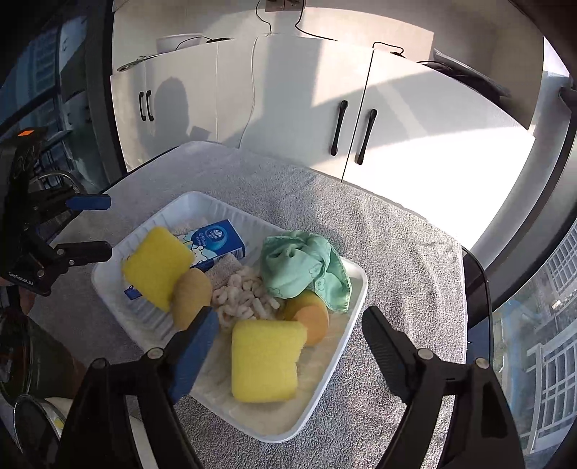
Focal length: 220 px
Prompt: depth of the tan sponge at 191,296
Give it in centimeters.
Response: ~17.7 centimeters

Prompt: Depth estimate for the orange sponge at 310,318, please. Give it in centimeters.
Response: ~18.2 centimeters

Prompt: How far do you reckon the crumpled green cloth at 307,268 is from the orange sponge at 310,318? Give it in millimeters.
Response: ~43 millimeters

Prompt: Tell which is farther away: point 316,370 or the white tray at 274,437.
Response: point 316,370

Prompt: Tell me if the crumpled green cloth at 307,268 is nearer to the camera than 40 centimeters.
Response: yes

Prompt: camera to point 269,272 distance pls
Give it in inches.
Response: ~7.2 inches

